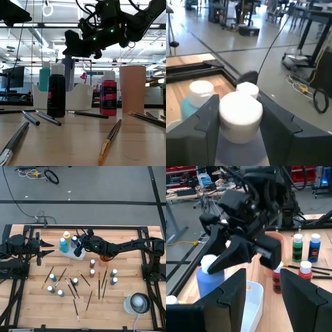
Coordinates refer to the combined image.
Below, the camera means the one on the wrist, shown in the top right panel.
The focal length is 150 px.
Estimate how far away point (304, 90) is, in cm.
206.7
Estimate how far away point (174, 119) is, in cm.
34.2
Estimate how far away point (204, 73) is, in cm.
50.3
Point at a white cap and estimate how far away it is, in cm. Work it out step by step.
Location: (240, 112)
Edges: (241, 91), (241, 143)
Size in pixels = 143 - 91 = 52 px
Physical size ≈ 3.2 cm
Distance = focal length × physical size / size in pixels = 150 × 3.2 / 52 = 9.2 cm
